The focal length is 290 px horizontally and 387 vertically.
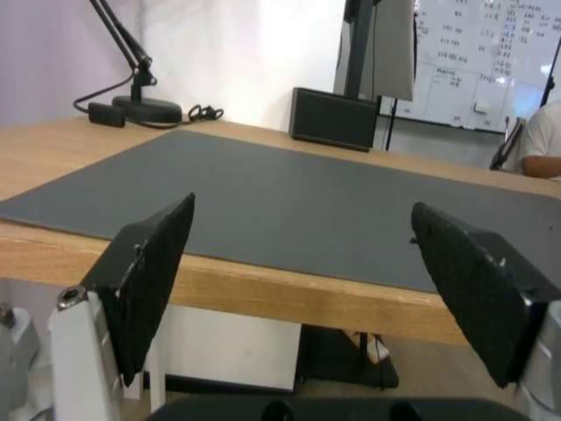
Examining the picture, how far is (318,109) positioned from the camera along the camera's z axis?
693 mm

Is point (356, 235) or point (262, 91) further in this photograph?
point (262, 91)

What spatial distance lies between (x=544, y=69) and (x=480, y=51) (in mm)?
666

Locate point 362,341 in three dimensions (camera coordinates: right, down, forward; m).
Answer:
(0.367, 0.430, 1.259)

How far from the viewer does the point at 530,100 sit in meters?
2.83

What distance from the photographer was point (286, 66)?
789mm

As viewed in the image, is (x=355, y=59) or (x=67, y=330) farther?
(x=355, y=59)

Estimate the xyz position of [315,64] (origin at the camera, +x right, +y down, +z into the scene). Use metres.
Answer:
(0.100, -0.308, 0.788)

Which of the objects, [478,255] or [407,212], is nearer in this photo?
[478,255]

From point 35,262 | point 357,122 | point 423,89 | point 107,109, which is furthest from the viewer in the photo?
point 423,89

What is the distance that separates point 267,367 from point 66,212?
0.93 metres

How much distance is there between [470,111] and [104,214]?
134.86 inches

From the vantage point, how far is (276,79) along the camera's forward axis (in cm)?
79.7

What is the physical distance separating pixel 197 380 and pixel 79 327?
1.11 meters

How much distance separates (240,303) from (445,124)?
326.3 cm

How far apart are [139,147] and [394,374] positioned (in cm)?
116.7

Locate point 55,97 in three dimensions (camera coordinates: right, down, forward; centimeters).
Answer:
(-60.8, -23.3, 75.8)

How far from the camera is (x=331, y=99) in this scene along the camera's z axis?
2.255ft

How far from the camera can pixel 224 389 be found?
3.455 ft

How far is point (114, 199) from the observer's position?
25.5cm

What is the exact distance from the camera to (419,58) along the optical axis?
2.72 metres

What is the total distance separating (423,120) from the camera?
286.4cm

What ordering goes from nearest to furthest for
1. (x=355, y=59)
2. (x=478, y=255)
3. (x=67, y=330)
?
(x=67, y=330)
(x=478, y=255)
(x=355, y=59)
